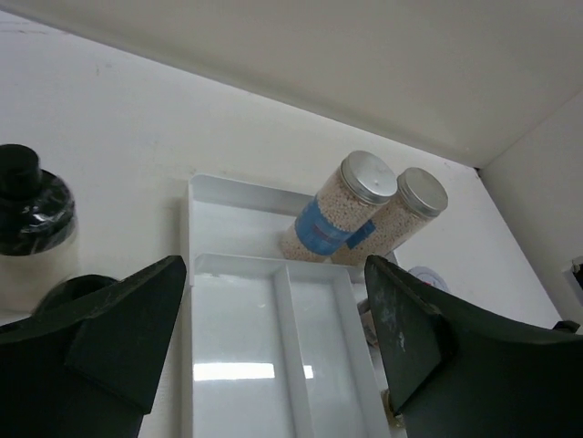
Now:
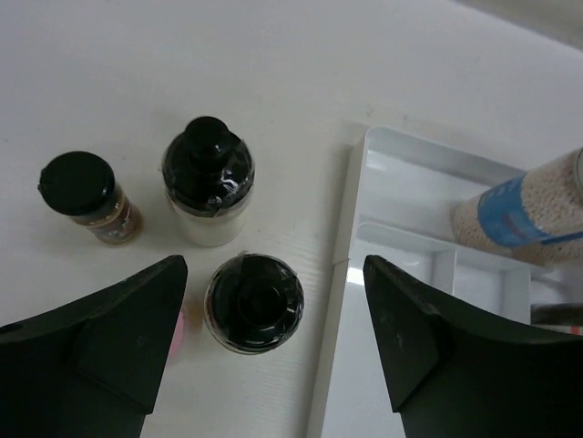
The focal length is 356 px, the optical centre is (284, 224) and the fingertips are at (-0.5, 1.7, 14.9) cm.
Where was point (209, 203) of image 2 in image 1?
[22, 232]
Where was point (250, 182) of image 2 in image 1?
[70, 212]
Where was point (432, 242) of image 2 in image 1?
[265, 261]
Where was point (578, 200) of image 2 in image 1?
[352, 196]
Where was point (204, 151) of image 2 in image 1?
[10, 172]
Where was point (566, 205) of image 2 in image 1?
[345, 202]
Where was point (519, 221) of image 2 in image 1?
[324, 227]
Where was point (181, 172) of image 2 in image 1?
out of view
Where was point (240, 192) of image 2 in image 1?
[60, 221]
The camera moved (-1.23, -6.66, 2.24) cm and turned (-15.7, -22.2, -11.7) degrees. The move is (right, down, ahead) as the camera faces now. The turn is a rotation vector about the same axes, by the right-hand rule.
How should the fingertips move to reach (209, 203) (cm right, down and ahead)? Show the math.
Match in image 1: (22, 232)
Lens distortion: small
With the camera's turn undone = (22, 232) rotated by (15.7, 22.2, 11.7) degrees = (200, 105)
Disparity in y = 105 - 203 = -98 px
Pixels from centre = 105 - 224 = -119 px
Depth = (focal length * move down - pixels from centre * move ahead) / disparity = (356 * (-6.66) - (-119) * 2.24) / (-98) = (-2370.96 - (-266.56)) / (-98) = -2104.4 / (-98) = 21.5 cm
Right of the camera = (x - centre x) * depth / focal length = (209 - 284) * 21.5 / 356 = -4.5 cm
Down from the camera = (y - centre y) * depth / focal length = (203 - 224) * 21.5 / 356 = -1.3 cm
From the fingertips = (right, down, depth) - fingertips = (-4.5, -1.3, 21.5) - (-0.5, 1.7, 14.9) = (-4.0, -3.0, 6.6) cm
Between the fingers? no
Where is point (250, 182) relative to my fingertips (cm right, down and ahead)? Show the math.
Match in image 1: (70, 212)
Lens distortion: small
With the camera's turn undone = (70, 212) rotated by (15.7, 22.2, 11.7) degrees = (237, 92)
Disparity in y = 92 - 182 = -90 px
Pixels from centre = 92 - 224 = -132 px
Depth = (focal length * move down - pixels from centre * move ahead) / disparity = (356 * (-6.66) - (-132) * 2.24) / (-90) = (-2370.96 - (-295.68)) / (-90) = -2075.28 / (-90) = 23.1 cm
Right of the camera = (x - centre x) * depth / focal length = (250 - 284) * 23.1 / 356 = -2.2 cm
Down from the camera = (y - centre y) * depth / focal length = (182 - 224) * 23.1 / 356 = -2.7 cm
From the fingertips = (right, down, depth) - fingertips = (-2.2, -2.7, 23.1) - (-0.5, 1.7, 14.9) = (-1.7, -4.4, 8.2) cm
Between the fingers? no
